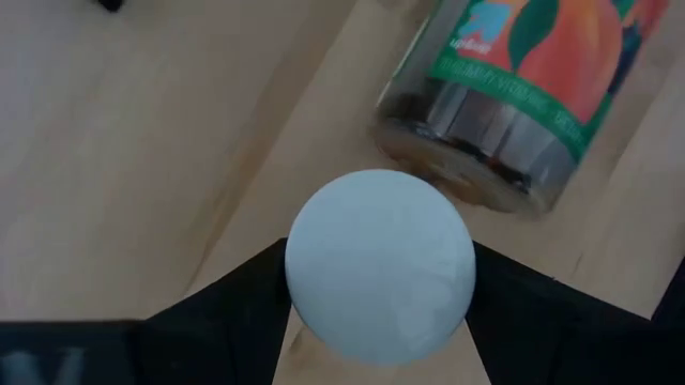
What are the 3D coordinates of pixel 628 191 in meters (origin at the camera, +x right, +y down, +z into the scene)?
(0.135, -0.002, 0.163)

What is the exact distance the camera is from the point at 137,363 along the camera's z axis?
0.035m

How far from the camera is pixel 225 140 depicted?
0.444ft

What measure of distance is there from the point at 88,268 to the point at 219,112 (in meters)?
0.078

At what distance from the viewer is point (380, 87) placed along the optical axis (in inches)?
5.63

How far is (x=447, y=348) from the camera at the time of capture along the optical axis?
0.511 feet

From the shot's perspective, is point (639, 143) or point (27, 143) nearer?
point (27, 143)

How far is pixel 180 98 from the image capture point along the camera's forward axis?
0.432ft

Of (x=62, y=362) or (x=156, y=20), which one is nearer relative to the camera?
(x=62, y=362)

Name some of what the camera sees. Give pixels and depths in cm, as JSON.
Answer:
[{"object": "round white cap", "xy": [380, 266], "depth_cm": 8.5}]

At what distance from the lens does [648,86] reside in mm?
161

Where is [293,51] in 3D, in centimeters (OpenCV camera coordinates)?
(-2.0, -5.7, 13.7)

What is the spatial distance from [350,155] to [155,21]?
0.293 ft

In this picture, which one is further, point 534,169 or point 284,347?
point 284,347

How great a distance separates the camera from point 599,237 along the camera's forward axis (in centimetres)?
16.3

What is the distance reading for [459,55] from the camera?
0.099m

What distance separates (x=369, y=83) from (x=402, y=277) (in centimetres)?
8.8

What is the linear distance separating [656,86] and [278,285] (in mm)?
195
